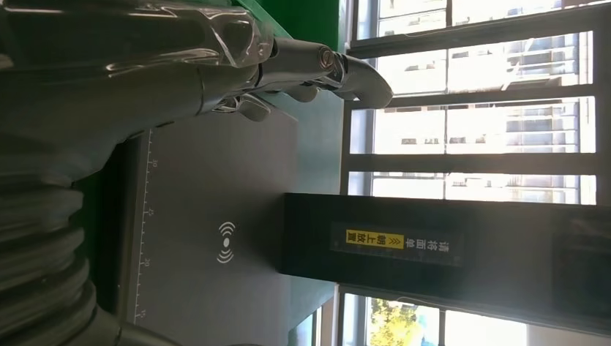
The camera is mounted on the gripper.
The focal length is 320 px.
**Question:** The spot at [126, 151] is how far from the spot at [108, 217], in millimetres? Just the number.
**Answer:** 60

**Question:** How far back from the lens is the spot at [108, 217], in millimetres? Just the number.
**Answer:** 275

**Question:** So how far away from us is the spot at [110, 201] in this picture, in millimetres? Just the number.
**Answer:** 276

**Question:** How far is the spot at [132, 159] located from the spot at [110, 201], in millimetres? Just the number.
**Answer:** 41

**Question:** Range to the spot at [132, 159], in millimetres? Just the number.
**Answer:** 278

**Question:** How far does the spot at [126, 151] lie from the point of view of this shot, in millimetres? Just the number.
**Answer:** 278

